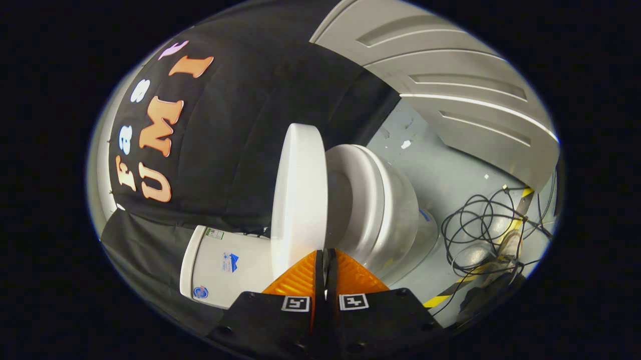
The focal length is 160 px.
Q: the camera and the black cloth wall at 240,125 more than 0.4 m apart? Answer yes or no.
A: yes
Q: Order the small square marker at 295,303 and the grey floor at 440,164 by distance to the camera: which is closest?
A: the small square marker
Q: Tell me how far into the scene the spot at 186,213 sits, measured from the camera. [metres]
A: 0.928 m
